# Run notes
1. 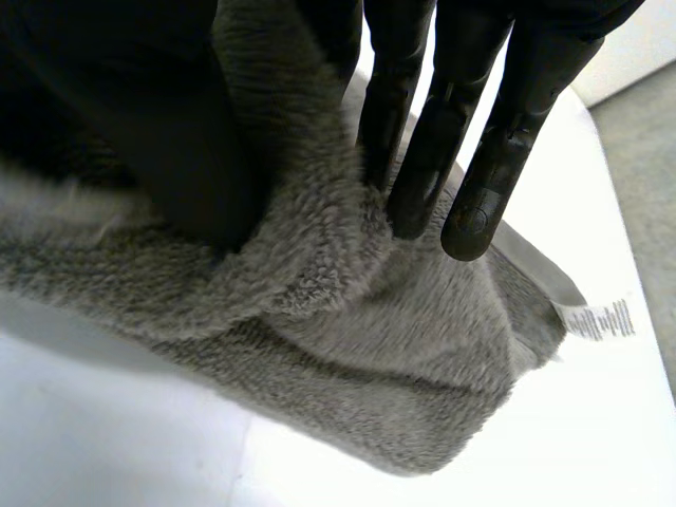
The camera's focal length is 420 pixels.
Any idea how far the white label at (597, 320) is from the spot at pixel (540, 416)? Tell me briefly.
7.7cm or so.

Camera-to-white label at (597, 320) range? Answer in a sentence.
It's about 26.3cm away.

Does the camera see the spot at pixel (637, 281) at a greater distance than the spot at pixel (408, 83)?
Yes.

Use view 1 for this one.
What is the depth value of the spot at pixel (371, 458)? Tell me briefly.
About 18.7cm from the camera.

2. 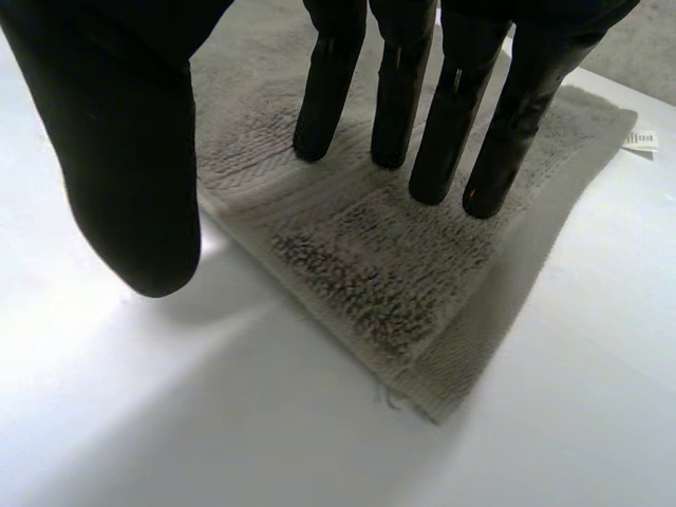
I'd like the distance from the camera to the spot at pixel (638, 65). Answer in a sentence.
I'd say 52.5cm.

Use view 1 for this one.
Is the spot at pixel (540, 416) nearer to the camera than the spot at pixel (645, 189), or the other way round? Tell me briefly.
Should be the spot at pixel (540, 416).

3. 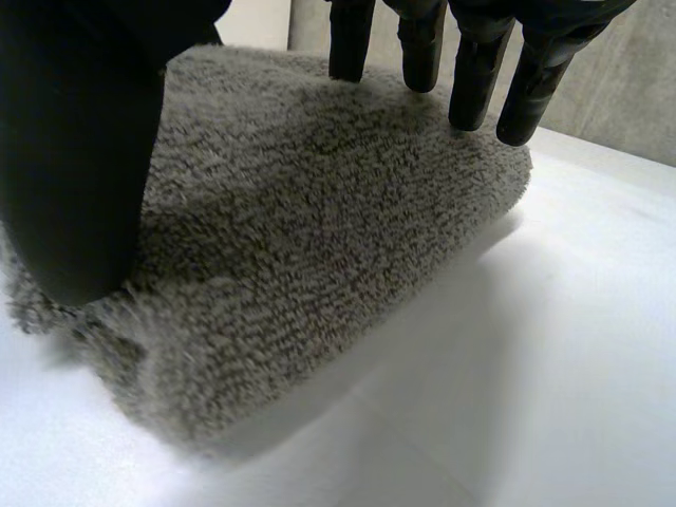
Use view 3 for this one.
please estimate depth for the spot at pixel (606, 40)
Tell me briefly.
Close to 49.5cm.

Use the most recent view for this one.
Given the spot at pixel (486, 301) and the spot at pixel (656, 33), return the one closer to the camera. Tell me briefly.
The spot at pixel (486, 301), it seems.

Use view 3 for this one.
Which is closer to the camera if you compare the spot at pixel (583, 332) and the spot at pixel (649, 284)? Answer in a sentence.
The spot at pixel (583, 332) is the nearer one.

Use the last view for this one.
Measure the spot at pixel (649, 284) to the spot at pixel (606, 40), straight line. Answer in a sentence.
My estimate is 42.0cm.

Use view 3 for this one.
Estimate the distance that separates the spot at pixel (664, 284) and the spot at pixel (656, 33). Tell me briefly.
About 40.5cm apart.

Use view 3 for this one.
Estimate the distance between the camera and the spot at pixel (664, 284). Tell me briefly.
Close to 21.6cm.

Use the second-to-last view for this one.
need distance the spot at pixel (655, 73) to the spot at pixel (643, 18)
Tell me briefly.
Around 6.8cm, point to point.

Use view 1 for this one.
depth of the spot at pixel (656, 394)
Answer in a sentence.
It's roughly 46.4cm from the lens.

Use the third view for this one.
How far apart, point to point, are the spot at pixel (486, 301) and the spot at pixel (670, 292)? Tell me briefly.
10.8cm or so.

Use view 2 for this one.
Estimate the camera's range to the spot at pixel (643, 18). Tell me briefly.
Close to 50.4cm.

